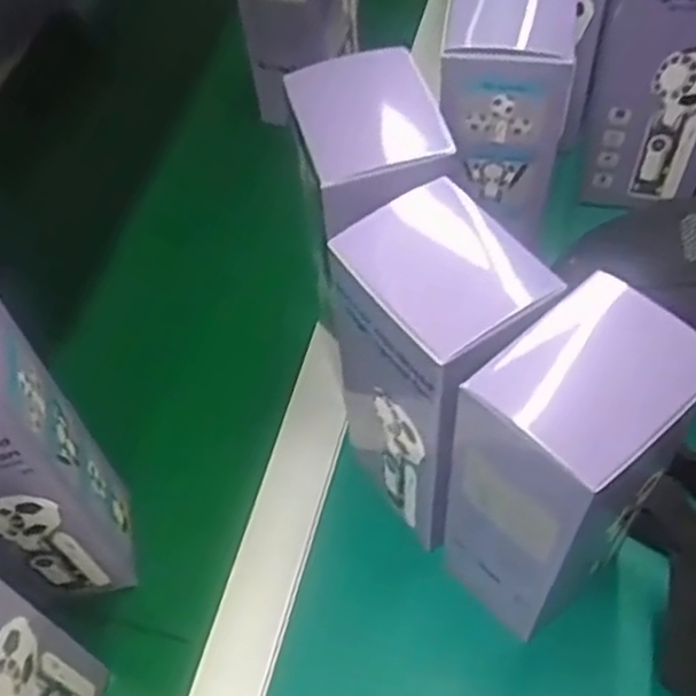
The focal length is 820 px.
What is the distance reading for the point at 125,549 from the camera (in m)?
0.46

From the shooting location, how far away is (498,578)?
0.40m

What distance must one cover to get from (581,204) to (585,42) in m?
0.11

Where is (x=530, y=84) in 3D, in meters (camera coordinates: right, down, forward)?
(0.090, -0.128, 0.423)

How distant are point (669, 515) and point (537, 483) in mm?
184

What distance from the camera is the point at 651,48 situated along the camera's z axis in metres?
0.51

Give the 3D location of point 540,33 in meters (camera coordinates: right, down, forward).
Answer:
(0.127, -0.206, 0.573)

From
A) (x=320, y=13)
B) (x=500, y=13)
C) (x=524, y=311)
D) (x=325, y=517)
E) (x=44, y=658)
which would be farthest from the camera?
(x=320, y=13)

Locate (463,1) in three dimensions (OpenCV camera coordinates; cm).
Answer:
(7.0, -20.9, 53.0)

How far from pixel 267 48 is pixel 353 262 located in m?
0.36

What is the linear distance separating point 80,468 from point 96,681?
0.381 feet

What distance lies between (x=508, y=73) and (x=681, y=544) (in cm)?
26.5

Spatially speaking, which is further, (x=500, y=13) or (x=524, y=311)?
(x=500, y=13)

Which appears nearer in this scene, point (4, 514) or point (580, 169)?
point (4, 514)

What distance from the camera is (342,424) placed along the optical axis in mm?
484

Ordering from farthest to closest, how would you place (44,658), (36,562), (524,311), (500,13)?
(500,13) → (36,562) → (44,658) → (524,311)

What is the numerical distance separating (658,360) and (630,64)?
27.8cm

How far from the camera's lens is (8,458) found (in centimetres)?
34.8

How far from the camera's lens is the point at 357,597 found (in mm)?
471

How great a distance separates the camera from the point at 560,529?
0.32m

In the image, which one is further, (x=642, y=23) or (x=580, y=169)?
(x=580, y=169)

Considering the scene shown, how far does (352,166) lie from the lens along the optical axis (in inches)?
18.23

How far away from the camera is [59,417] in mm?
397
